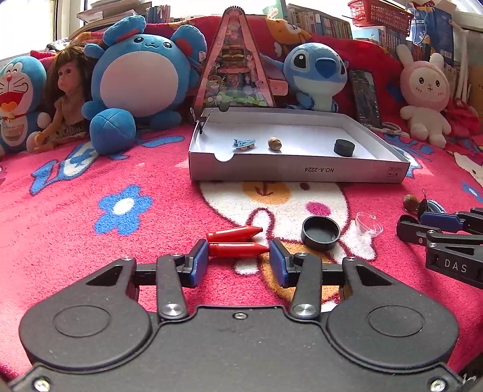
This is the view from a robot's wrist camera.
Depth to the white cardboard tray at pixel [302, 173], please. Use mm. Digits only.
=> 250
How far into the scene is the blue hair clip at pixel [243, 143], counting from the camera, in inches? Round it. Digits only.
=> 13
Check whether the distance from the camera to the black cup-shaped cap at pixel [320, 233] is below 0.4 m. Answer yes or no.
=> yes
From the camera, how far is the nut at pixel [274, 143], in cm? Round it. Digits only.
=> 32
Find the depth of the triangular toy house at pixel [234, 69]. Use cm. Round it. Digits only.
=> 40
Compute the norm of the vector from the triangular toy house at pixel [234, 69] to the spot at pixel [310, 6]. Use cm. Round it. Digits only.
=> 37
